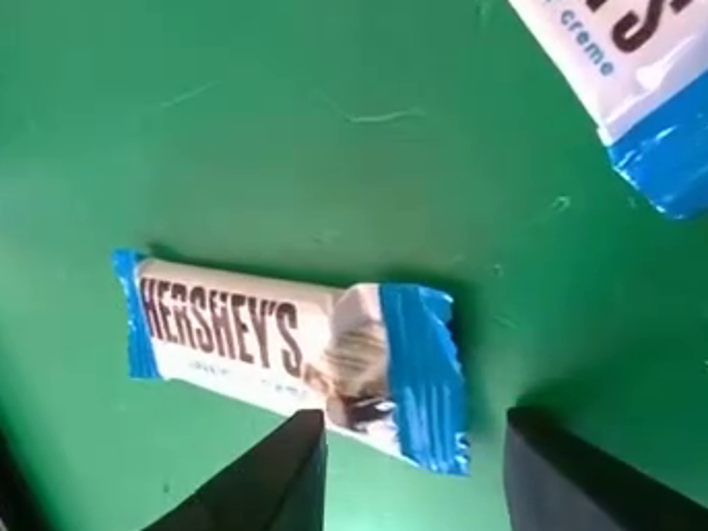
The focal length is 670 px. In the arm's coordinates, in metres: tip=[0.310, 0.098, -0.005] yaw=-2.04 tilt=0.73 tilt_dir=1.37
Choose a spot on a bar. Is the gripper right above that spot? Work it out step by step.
Bar: pixel (294, 348)
Spot straight below the gripper: (426, 444)
Error right in the image ≈ -0.028 m
Error up in the image ≈ 0.008 m
Image right, in the arm's axes = (cos(yaw), sin(yaw)) = (cos(-2.04), sin(-2.04)) = (-0.452, -0.892)
Image up, in the arm's axes = (-sin(yaw), cos(yaw)) = (0.892, -0.452)
Move = error right × image right + error up × image up = -0.028 × (-0.452, -0.892) + 0.008 × (0.892, -0.452) = (0.020, 0.021) m
Target = tip + move = (0.310, 0.098) + (0.020, 0.021) = (0.330, 0.119) m
Length of the move = √(0.020² + 0.021²) = 0.029 m
Lined up (within 0.02 m)? 0.029 ≥ 0.02, so no
